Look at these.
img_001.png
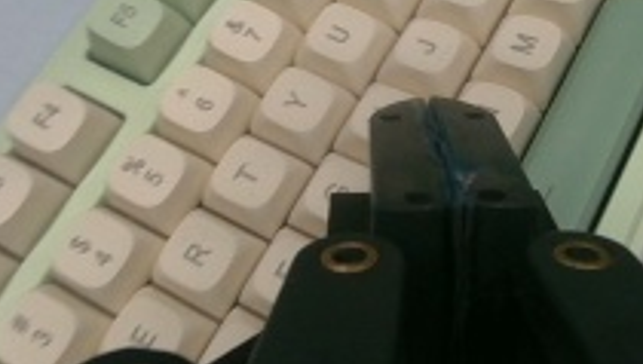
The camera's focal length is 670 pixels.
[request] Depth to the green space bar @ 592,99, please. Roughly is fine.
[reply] Its depth is about 5 in.
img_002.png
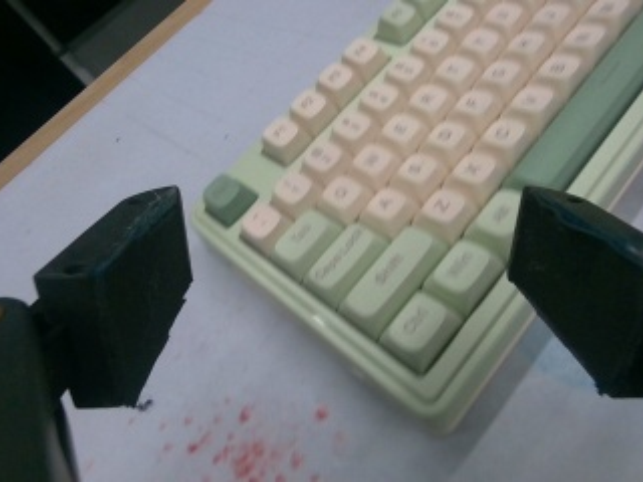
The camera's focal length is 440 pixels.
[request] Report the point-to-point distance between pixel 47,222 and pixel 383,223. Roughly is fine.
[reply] Around 10 in, point to point.
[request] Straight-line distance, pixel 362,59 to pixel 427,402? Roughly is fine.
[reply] roughly 6 in
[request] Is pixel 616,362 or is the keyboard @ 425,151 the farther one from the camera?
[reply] The keyboard @ 425,151 is the farther one.
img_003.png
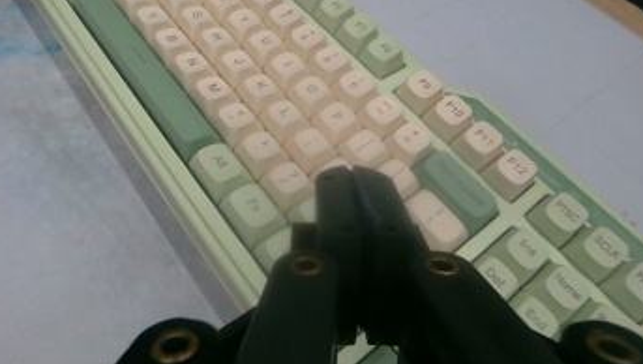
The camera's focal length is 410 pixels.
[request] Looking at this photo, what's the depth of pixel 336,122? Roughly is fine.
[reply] 7 in.
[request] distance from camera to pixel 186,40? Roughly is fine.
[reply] 8 in.
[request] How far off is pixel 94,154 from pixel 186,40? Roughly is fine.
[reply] Best guess: 3 in.
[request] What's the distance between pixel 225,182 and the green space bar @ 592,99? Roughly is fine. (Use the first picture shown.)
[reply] They're about 3 in apart.
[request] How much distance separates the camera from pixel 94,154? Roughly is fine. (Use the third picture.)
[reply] Maybe 7 in.
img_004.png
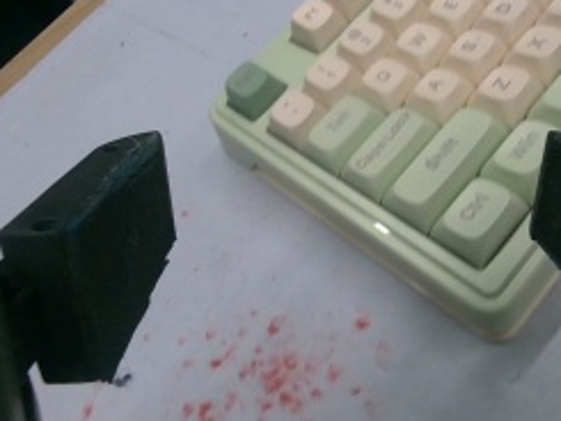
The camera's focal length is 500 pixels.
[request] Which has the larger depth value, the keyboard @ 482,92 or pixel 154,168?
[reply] The keyboard @ 482,92 is deeper.
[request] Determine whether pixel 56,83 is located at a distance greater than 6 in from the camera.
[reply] Yes.
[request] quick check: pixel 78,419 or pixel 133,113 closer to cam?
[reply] That would be pixel 78,419.
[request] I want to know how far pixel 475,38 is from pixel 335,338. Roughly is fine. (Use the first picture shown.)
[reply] Around 4 in.
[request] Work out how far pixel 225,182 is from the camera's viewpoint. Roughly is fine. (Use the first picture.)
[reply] Roughly 5 in from the viewpoint.
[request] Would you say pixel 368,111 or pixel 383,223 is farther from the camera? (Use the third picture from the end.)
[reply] Pixel 368,111 is the farther one.
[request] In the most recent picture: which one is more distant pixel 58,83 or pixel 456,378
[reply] Probably pixel 58,83.
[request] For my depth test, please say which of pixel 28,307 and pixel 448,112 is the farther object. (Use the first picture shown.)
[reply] Pixel 28,307 is the farther one.
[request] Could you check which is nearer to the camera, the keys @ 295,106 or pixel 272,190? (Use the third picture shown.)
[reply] pixel 272,190
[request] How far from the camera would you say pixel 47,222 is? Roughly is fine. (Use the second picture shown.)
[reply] Approximately 12 in.
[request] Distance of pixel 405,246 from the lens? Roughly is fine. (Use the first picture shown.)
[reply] Approximately 3 in.
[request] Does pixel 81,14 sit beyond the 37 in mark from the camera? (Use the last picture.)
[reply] No.
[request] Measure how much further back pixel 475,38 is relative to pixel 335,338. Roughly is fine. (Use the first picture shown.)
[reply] 3 in behind.
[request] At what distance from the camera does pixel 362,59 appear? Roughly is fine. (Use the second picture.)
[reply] Somewhere near 8 in.
